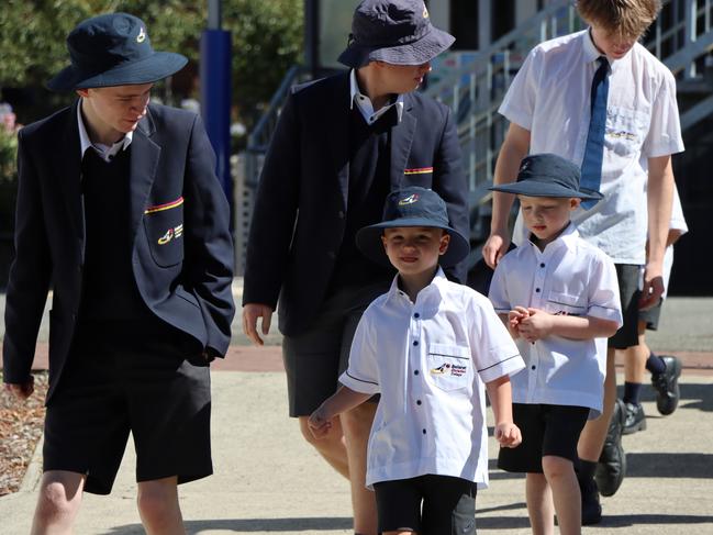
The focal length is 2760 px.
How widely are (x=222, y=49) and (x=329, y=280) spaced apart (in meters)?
19.7

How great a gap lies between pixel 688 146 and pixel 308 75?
582 cm

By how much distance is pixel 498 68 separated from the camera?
26893 millimetres

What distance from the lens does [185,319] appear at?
26.1ft

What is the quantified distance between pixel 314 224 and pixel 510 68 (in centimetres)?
1799

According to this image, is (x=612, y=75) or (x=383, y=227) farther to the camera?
(x=612, y=75)

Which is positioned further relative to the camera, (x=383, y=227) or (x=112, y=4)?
(x=112, y=4)

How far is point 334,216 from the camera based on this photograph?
894cm

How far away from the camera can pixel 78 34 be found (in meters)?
7.84

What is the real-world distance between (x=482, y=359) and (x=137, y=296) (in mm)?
1003

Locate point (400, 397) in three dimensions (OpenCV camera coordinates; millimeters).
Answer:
(124, 364, 7755)

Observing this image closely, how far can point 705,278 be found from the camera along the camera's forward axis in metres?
26.9

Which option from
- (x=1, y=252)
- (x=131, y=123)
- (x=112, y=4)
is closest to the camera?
(x=131, y=123)

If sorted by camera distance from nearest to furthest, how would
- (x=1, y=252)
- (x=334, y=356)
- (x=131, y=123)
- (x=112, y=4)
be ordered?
1. (x=131, y=123)
2. (x=334, y=356)
3. (x=1, y=252)
4. (x=112, y=4)

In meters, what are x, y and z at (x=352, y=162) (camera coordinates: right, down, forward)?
(-0.01, -0.34, 8.99)

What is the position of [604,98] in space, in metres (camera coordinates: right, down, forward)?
(0.91, -0.62, 10.06)

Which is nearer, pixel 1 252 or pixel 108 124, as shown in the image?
pixel 108 124

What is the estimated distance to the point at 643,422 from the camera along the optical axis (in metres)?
13.6

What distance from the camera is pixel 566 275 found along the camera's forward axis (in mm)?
8888

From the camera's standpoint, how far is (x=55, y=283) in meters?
7.94

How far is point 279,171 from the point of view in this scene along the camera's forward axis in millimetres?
9111

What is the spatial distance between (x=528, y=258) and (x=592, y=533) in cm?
149

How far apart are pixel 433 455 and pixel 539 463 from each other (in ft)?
4.78
